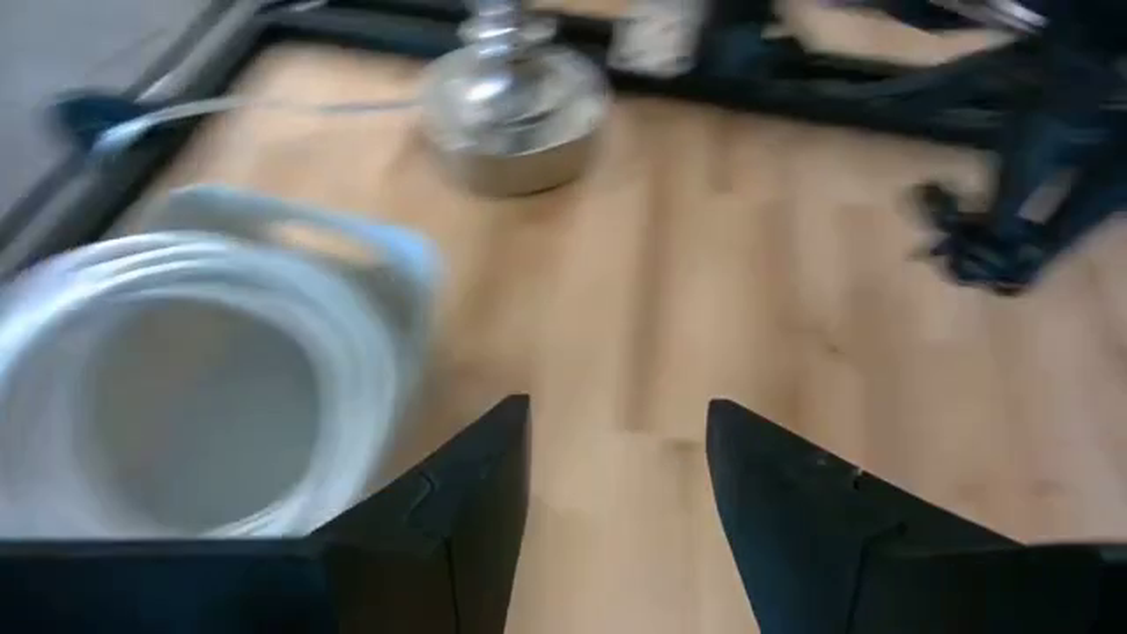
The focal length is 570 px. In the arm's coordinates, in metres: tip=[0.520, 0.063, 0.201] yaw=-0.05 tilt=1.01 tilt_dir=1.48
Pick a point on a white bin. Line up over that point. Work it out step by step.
White bin: at (176, 388)
Going straight down, the gripper lands at: (572, 613)
Offset right in the picture ≈ -0.195 m
Offset up in the picture ≈ 0.094 m
Picture right, in the arm's axes = (cos(yaw), sin(yaw)) = (cos(-0.05), sin(-0.05)) = (0.999, -0.050)
Picture up, in the arm's axes = (-sin(yaw), cos(yaw)) = (0.050, 0.999)
Move = offset right * picture right + offset up * picture up = -0.195 * (0.999, -0.050) + 0.094 * (0.050, 0.999) = (-0.190, 0.104) m
New position = tip + move = (0.520, 0.063) + (-0.190, 0.104) = (0.330, 0.167) m
Distance to move = sqrt((-0.190)^2 + 0.104^2) = 0.217 m
Lined up to begin with (within 0.02 m)? 0.217 >= 0.02, so no
